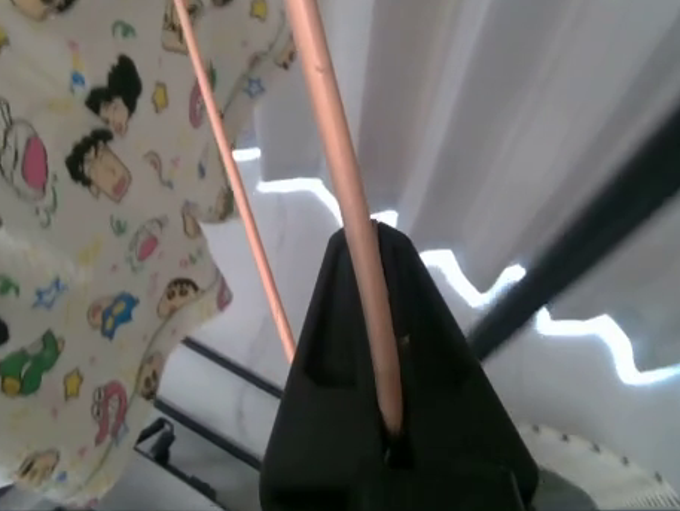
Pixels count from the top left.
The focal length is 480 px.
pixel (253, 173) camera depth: 125.4 cm
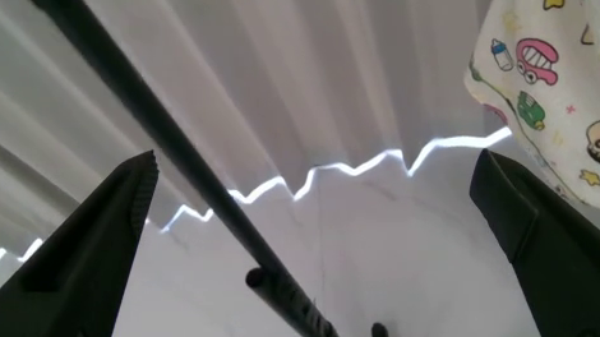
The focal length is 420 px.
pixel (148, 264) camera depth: 133.4 cm
